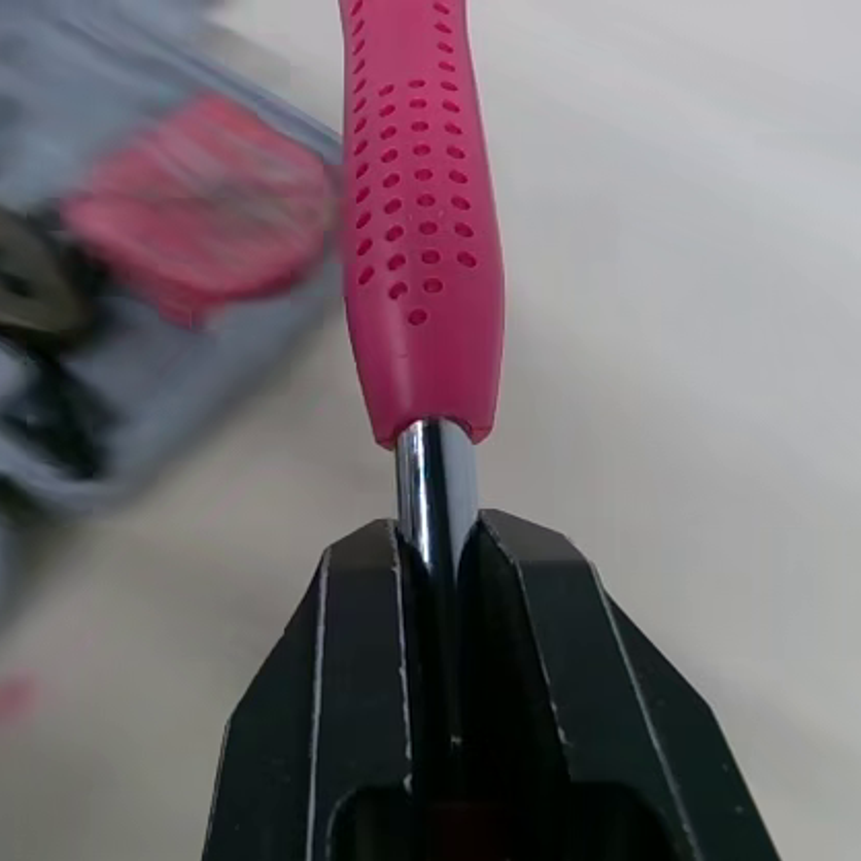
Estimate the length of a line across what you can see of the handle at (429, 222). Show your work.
Physical size ~ 2.1 cm
Endpoints: (344, 223), (495, 222)
Size in the image = sqrt((495 - 344)**2 + (223 - 222)**2) = 151 px
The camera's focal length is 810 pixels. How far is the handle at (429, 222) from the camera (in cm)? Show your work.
Distance from the camera = focal length * physical size / size in the image = 810 * 2.1 / 151 = 11.3 cm
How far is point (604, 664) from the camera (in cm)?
6.3
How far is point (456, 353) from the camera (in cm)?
9.8
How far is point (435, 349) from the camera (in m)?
0.098
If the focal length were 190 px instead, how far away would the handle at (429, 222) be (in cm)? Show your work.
Distance from the camera = focal length * physical size / size in the image = 190 * 2.1 / 151 = 2.6 cm
